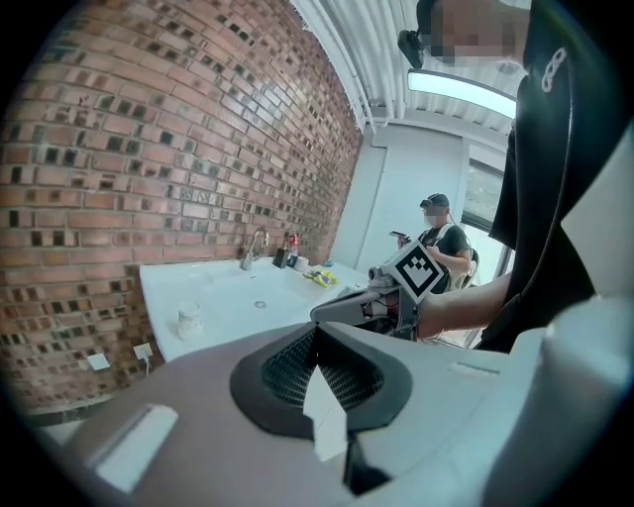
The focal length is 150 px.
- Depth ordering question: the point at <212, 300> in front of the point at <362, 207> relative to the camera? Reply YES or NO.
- YES
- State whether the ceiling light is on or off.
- The ceiling light looks to be on.
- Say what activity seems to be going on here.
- Someone seems to be operating a hand-held gripper with a black-and-white marker on it near a sink.
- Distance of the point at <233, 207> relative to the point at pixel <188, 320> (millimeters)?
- 529 mm
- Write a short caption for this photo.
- Two people in dark clothes stand in a room with a white sink and a patterned brick wall.
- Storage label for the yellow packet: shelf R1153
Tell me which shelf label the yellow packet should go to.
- The yellow packet should go to shelf R1153.
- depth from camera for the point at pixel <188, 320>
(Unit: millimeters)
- 336 mm
